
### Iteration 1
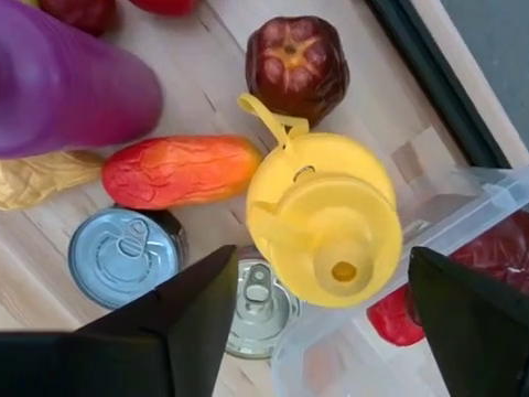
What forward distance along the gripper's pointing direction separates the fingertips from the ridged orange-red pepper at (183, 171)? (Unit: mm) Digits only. 143

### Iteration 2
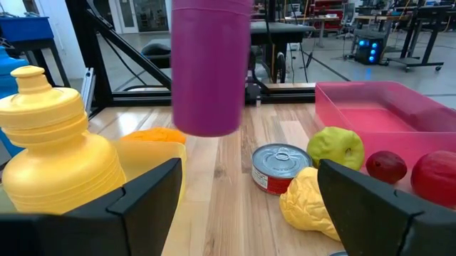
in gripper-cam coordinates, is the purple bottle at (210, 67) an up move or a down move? up

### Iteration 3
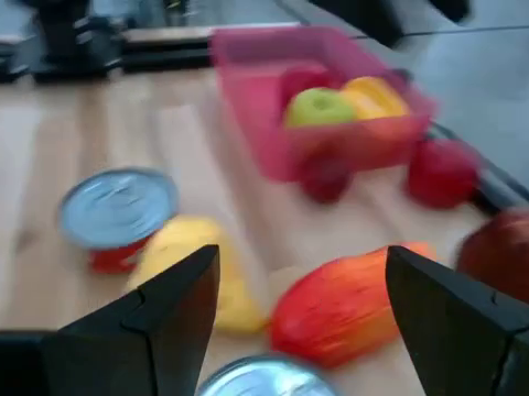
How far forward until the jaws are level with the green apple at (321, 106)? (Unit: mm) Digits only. 256

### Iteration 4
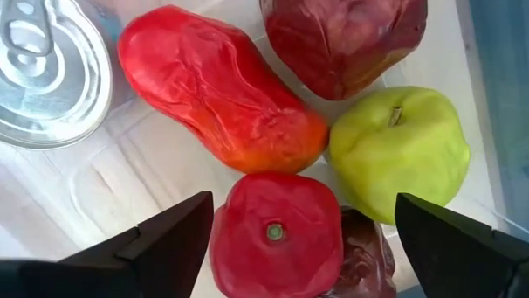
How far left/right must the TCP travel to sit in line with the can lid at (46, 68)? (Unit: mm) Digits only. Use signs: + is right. -121
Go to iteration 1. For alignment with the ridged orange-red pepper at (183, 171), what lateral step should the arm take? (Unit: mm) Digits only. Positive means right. -85
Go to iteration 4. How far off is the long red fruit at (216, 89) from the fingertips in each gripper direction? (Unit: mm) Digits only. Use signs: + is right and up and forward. -38, 38, 36

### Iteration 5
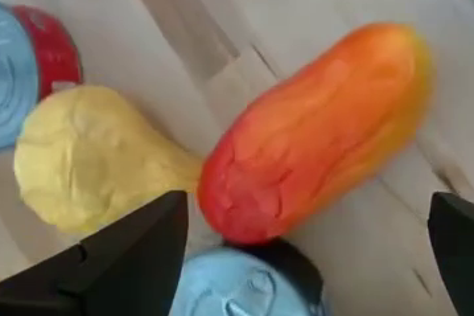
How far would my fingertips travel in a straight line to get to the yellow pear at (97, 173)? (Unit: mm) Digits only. 117
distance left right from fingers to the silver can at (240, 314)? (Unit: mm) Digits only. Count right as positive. -23
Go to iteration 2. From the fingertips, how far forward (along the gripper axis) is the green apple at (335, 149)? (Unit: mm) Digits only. 179
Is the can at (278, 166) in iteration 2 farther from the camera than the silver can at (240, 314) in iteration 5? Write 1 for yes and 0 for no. 1
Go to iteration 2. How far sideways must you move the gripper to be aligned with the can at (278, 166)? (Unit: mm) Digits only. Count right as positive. 59
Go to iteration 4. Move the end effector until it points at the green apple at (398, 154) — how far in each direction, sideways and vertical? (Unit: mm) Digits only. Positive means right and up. 45, 11
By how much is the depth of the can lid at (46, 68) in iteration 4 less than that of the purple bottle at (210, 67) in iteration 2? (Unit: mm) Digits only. 56
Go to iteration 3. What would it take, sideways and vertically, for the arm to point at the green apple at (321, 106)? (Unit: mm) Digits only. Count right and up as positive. 39, 19
